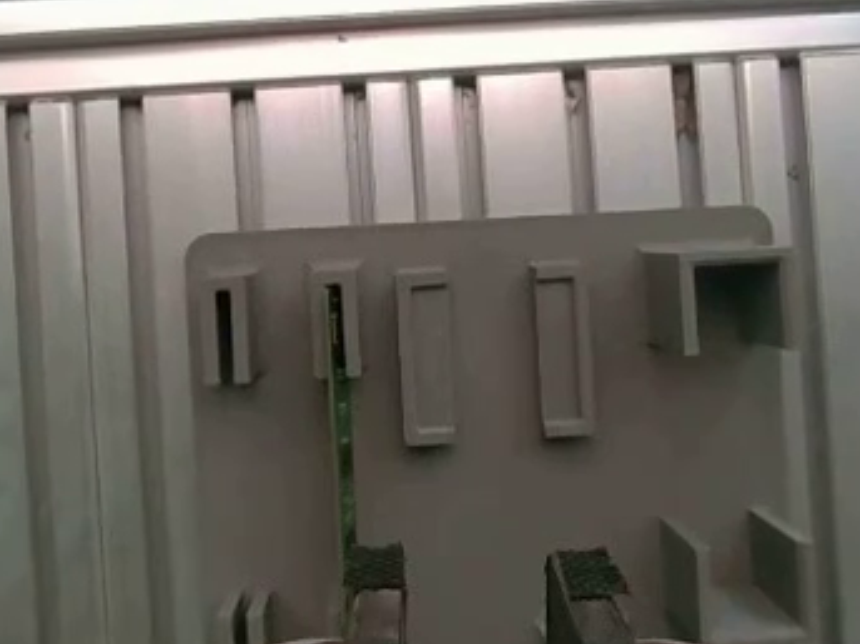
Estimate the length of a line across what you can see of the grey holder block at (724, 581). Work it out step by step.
Real size ≈ 4.6 cm
Edge pixels: (663, 584), (808, 578)
Size in the image = √((808 - 663)² + (584 - 578)²) = 145 px
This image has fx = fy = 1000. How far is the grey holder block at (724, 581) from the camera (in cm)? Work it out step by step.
Depth = focal length × real size / size in the image = 1000 × 4.6 / 145 = 31.7 cm
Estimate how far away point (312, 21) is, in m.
0.357
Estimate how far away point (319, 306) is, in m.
0.327
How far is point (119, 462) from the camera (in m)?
0.349
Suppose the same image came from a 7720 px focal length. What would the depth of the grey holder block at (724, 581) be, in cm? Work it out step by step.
Depth = focal length × real size / size in the image = 7720 × 4.6 / 145 = 244.9 cm
